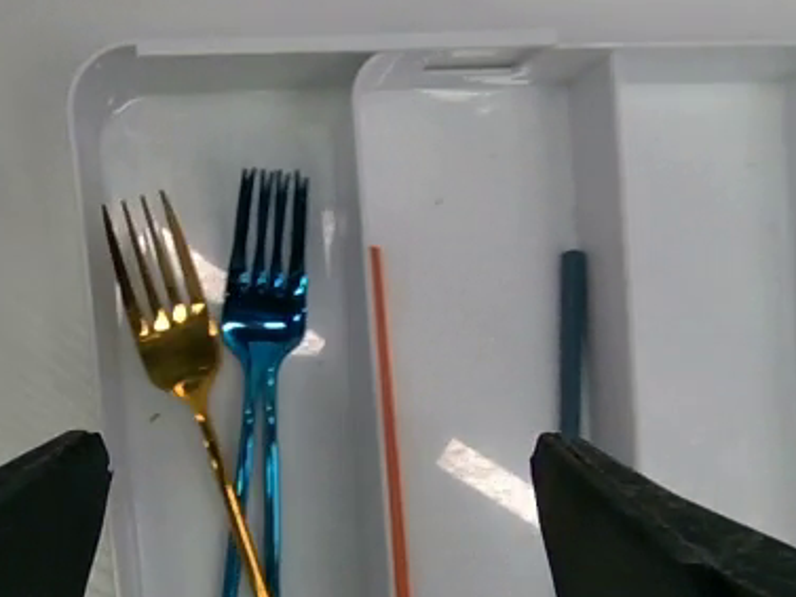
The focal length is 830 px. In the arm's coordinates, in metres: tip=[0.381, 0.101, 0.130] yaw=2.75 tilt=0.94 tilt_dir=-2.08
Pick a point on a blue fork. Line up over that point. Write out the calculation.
Blue fork: at (262, 325)
Going straight down, the gripper lands at: (273, 425)
Error right in the picture ≈ -0.003 m
Error up in the picture ≈ 0.030 m
Picture right, in the arm's axes = (cos(yaw), sin(yaw)) = (cos(2.75), sin(2.75)) = (-0.924, 0.382)
Picture up, in the arm's axes = (-sin(yaw), cos(yaw)) = (-0.382, -0.924)
Move = error right × picture right + error up × picture up = -0.003 × (-0.924, 0.382) + 0.030 × (-0.382, -0.924) = (-0.009, -0.029) m
New position = tip + move = (0.381, 0.101) + (-0.009, -0.029) = (0.372, 0.072) m
Length of the move = √((-0.009)² + (-0.029)²) = 0.030 m
Lined up to begin with (within 0.02 m)? 0.030 ≥ 0.02, so no
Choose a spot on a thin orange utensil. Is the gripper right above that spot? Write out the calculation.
Thin orange utensil: at (395, 538)
Going straight down, the gripper lands at: (273, 425)
Error right in the picture ≈ 0.039 m
Error up in the picture ≈ -0.037 m
Picture right, in the arm's axes = (cos(yaw), sin(yaw)) = (cos(2.75), sin(2.75)) = (-0.924, 0.382)
Picture up, in the arm's axes = (-sin(yaw), cos(yaw)) = (-0.382, -0.924)
Move = error right × picture right + error up × picture up = 0.039 × (-0.924, 0.382) + (-0.037) × (-0.382, -0.924) = (-0.022, 0.049) m
New position = tip + move = (0.381, 0.101) + (-0.022, 0.049) = (0.359, 0.150) m
Length of the move = √((-0.022)² + 0.049²) = 0.054 m
Lined up (within 0.02 m)? 0.054 ≥ 0.02, so no
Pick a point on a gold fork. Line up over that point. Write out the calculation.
Gold fork: at (220, 475)
Going straight down, the gripper lands at: (273, 425)
Error right in the picture ≈ -0.015 m
Error up in the picture ≈ -0.015 m
Picture right, in the arm's axes = (cos(yaw), sin(yaw)) = (cos(2.75), sin(2.75)) = (-0.924, 0.382)
Picture up, in the arm's axes = (-sin(yaw), cos(yaw)) = (-0.382, -0.924)
Move = error right × picture right + error up × picture up = -0.015 × (-0.924, 0.382) + (-0.015) × (-0.382, -0.924) = (0.020, 0.008) m
New position = tip + move = (0.381, 0.101) + (0.020, 0.008) = (0.401, 0.109) m
Length of the move = √(0.020² + 0.008²) = 0.022 m
Lined up to begin with (within 0.02 m)? 0.022 ≥ 0.02, so no
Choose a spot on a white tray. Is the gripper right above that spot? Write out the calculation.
White tray: at (239, 51)
Going straight down, the gripper lands at: (273, 425)
Error right in the picture ≈ -0.011 m
Error up in the picture ≈ 0.100 m
Picture right, in the arm's axes = (cos(yaw), sin(yaw)) = (cos(2.75), sin(2.75)) = (-0.924, 0.382)
Picture up, in the arm's axes = (-sin(yaw), cos(yaw)) = (-0.382, -0.924)
Move = error right × picture right + error up × picture up = -0.011 × (-0.924, 0.382) + 0.100 × (-0.382, -0.924) = (-0.028, -0.097) m
New position = tip + move = (0.381, 0.101) + (-0.028, -0.097) = (0.353, 0.004) m
Length of the move = √((-0.028)² + (-0.097)²) = 0.101 m
Lined up (within 0.02 m)? 0.101 ≥ 0.02, so no
